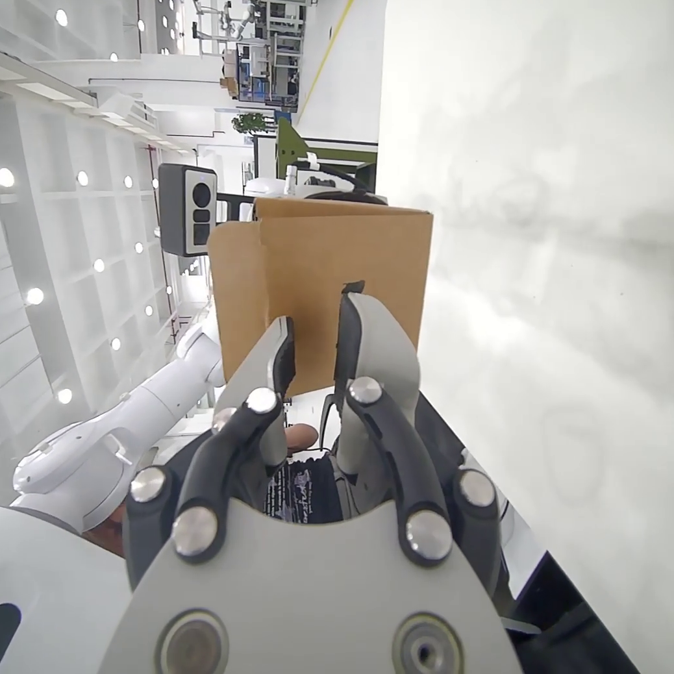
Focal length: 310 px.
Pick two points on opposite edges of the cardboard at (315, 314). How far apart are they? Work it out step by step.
True size ≈ 8.8 cm
Edge pixels: (312, 389), (321, 200)
Size in pixels = √((321 − 312)² + (389 − 200)²) = 189 px
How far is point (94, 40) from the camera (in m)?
3.85
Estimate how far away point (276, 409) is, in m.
0.08
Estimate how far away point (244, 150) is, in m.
5.32
